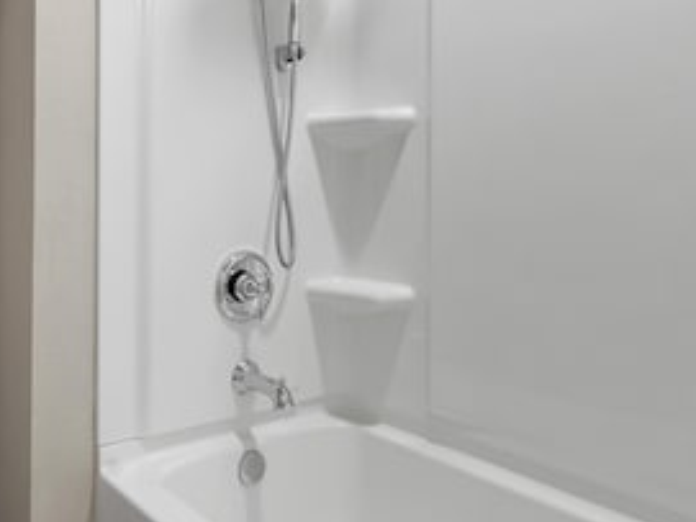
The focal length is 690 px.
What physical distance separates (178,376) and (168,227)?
1.18 feet

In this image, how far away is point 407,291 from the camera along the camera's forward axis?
1785 millimetres

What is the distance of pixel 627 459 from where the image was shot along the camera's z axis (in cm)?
141

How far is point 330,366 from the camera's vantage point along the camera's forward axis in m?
1.96

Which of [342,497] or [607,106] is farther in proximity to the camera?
[342,497]

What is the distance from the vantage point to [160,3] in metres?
1.55

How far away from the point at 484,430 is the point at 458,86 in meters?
0.80

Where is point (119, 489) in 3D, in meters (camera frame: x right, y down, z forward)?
(-0.48, 0.46, 1.39)

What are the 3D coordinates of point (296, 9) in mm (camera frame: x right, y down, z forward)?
(-146, -677, 1795)

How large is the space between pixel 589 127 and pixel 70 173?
1087 mm

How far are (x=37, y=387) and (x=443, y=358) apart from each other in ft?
3.05

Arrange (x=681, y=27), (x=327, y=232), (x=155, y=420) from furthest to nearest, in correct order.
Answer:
(x=327, y=232)
(x=155, y=420)
(x=681, y=27)

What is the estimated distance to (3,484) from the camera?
1547 mm

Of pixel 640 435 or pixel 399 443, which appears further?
pixel 399 443

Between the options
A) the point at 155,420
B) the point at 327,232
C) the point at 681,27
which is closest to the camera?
the point at 681,27

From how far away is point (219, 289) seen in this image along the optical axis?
1.69 meters

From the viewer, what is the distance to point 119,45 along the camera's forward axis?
1478 millimetres

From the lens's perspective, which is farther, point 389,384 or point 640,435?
point 389,384

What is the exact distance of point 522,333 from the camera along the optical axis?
5.10ft

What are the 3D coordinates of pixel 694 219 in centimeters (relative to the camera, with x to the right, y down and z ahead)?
(60, -8, 130)

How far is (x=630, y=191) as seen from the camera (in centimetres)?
138

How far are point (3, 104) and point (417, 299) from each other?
111 cm

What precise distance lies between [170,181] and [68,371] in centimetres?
49
